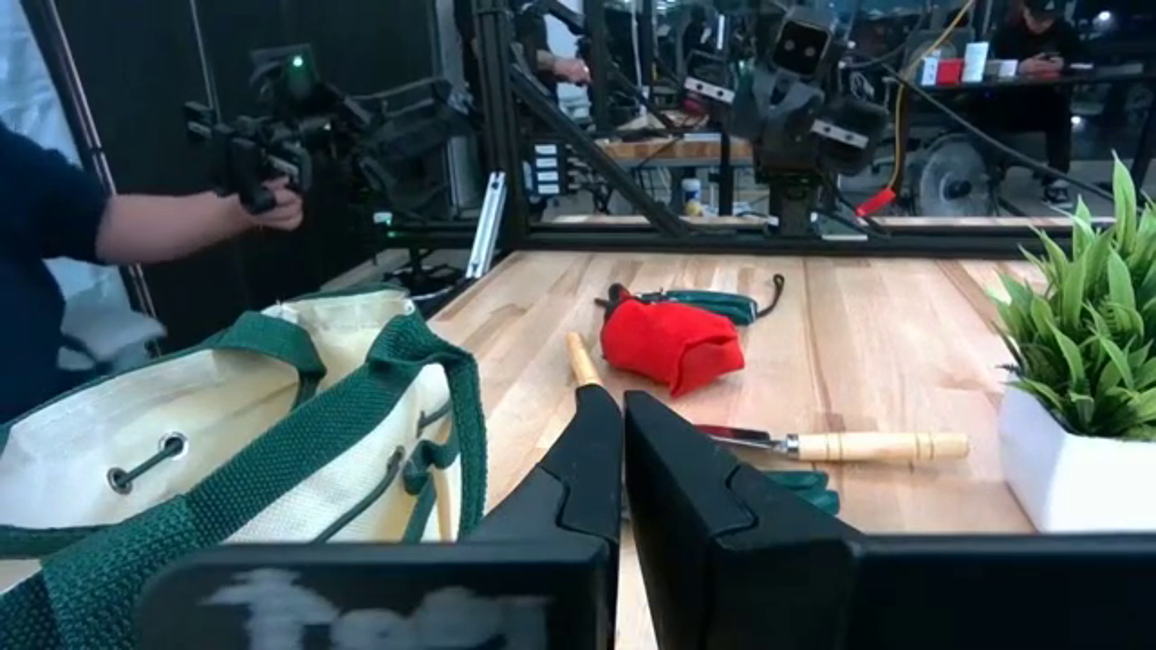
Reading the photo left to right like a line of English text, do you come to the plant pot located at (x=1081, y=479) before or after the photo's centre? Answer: After.
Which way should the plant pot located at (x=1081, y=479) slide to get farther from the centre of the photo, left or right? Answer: Right.
